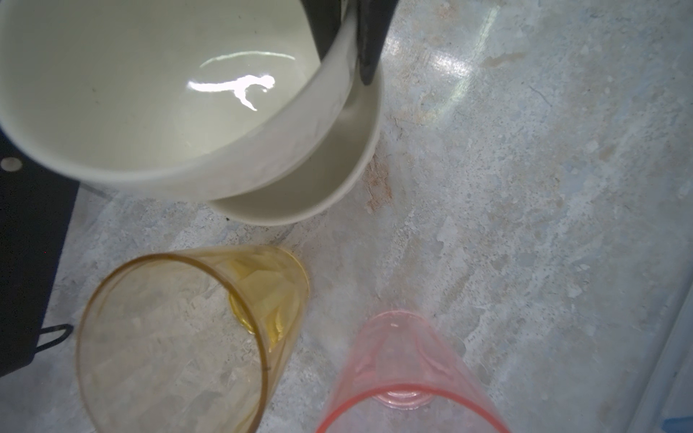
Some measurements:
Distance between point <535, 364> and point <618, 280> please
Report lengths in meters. 0.07 m
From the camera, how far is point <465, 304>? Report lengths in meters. 0.17 m
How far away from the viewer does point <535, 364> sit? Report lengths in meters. 0.16 m
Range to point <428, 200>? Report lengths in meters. 0.17 m
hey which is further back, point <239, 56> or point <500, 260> Point <500, 260>
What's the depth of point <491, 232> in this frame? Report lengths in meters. 0.16 m
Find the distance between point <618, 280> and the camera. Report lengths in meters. 0.16 m
